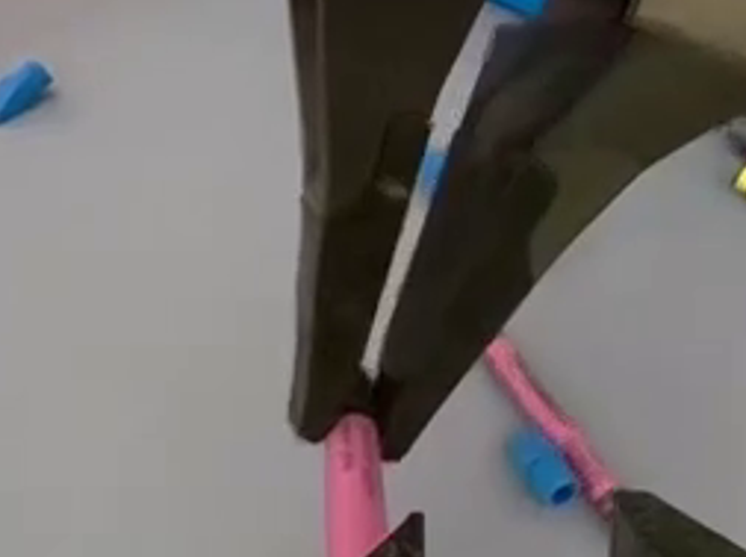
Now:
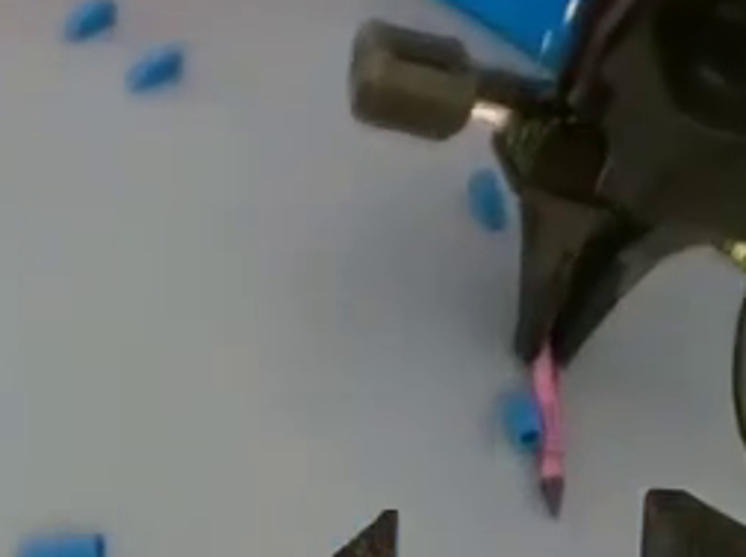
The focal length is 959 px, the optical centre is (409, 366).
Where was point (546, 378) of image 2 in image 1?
[540, 406]
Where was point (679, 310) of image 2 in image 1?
[708, 286]
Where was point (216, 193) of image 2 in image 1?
[103, 234]
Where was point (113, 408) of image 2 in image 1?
out of view
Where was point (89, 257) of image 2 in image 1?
out of view
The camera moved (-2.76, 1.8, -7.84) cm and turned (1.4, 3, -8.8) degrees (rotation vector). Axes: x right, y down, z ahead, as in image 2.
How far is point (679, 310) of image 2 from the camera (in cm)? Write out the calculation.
Match in image 1: (708, 286)
Lens distortion: small
With the camera's turn undone = (708, 286) rotated by (-1.4, -3, 8.8) degrees = (660, 353)
Disparity in y = 353 - 310 = 43 px
Pixels from centre = 353 - 366 = -13 px
Depth = (focal length * move down - pixels from centre * move ahead) / disparity = (959 * 1.8 - (-13) * (-7.84)) / 43 = (1726.2 - 101.92) / 43 = 1624.28 / 43 = 37.8 cm
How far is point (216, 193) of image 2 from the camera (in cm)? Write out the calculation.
Match in image 1: (103, 234)
Lens distortion: small
With the camera's turn undone = (103, 234) rotated by (-1.4, -3, 8.8) degrees = (71, 206)
Disparity in x = 71 - 216 = -145 px
Pixels from centre = 71 - 409 = -338 px
Depth = (focal length * move right - pixels from centre * move ahead) / disparity = (959 * (-2.76) - (-338) * (-7.84)) / (-145) = (-2646.84 - 2649.92) / (-145) = -5296.76 / (-145) = 36.5 cm
